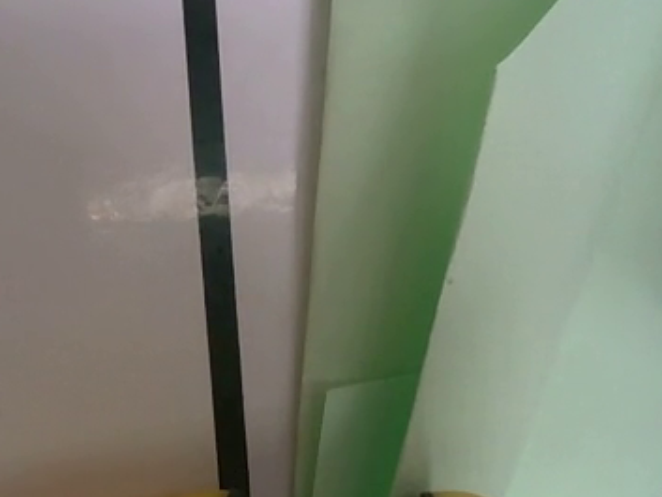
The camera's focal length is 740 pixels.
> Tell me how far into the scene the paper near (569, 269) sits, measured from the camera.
11.5 cm
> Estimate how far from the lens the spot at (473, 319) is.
10.7 cm
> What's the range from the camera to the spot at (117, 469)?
8.7 cm
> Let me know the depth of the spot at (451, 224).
10.4 cm
